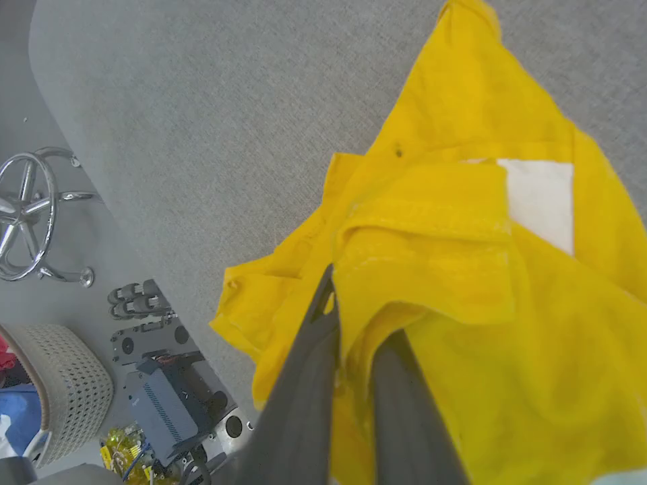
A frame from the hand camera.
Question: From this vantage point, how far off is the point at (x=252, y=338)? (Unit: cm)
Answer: Maybe 16.2 cm.

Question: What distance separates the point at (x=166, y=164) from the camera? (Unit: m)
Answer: Its depth is about 0.204 m.

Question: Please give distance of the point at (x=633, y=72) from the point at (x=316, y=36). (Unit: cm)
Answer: The distance is about 13.4 cm.

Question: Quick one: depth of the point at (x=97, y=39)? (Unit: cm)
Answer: About 23.9 cm.

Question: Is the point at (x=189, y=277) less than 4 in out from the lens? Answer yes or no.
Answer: no

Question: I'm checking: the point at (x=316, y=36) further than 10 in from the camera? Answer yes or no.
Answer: no

